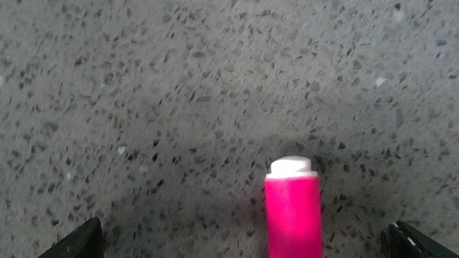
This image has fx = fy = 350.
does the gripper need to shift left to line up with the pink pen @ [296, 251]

No.

